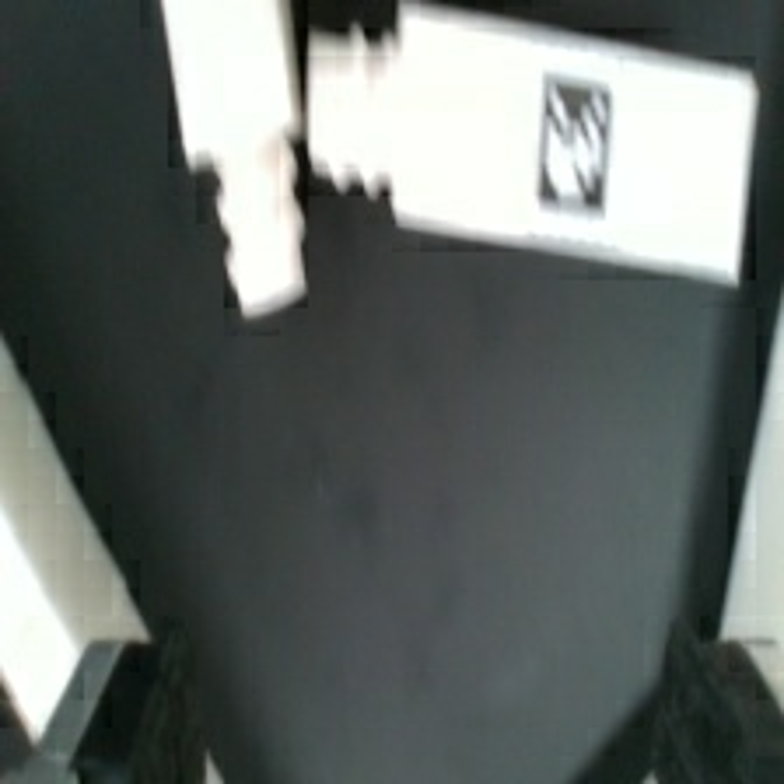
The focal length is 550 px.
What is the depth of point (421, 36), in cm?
16.6
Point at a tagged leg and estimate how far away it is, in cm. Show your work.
Position in the image: (554, 148)
Edges: (309, 98), (748, 173)
Size in pixels = √((748 - 309)² + (173 - 98)²) = 445 px
Actual size ≈ 13.6 cm
Depth = focal length × actual size / size in pixels = 550 × 13.6 / 445 = 16.8 cm
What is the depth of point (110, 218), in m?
0.18
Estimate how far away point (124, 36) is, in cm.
18.0
